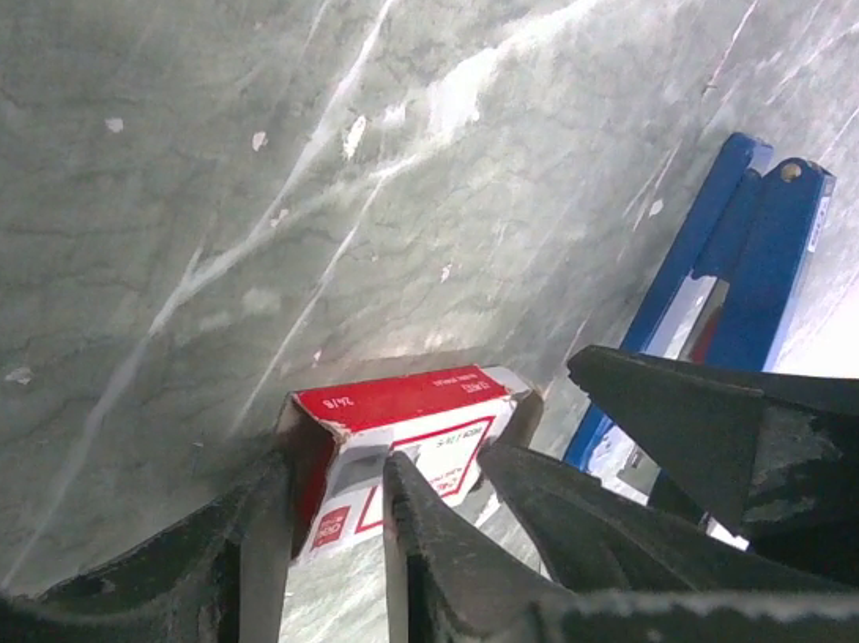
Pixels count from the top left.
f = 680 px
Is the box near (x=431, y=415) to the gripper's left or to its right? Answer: right
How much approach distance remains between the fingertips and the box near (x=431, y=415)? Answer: 12mm
